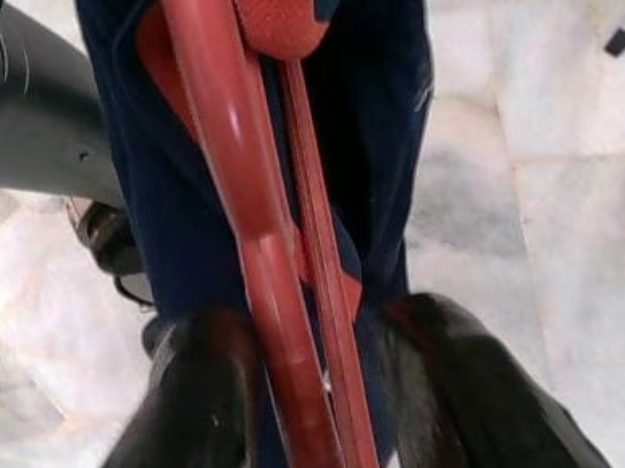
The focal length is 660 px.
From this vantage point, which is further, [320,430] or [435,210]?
[435,210]

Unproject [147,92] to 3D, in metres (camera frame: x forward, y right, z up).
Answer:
(0.101, -0.026, 0.022)

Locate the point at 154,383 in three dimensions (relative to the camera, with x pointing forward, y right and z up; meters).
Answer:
(0.078, -0.020, -0.018)

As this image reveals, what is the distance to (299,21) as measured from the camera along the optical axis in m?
0.096

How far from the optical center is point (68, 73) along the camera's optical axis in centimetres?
32.2

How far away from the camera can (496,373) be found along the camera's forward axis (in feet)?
0.234

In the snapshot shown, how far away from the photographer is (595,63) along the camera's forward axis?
0.895 metres

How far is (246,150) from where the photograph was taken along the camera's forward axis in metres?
0.075

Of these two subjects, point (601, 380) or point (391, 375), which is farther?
point (601, 380)

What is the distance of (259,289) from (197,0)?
39mm

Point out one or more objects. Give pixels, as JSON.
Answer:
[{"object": "red hanger", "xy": [233, 147]}]

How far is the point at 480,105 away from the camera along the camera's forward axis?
0.890 metres

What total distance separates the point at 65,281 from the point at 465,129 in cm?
56.6

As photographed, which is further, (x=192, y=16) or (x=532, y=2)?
(x=532, y=2)

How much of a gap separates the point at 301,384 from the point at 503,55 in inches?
35.52

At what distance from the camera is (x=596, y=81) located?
0.885 m

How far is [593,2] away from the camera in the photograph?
0.932 metres

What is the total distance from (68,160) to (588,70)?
30.01 inches
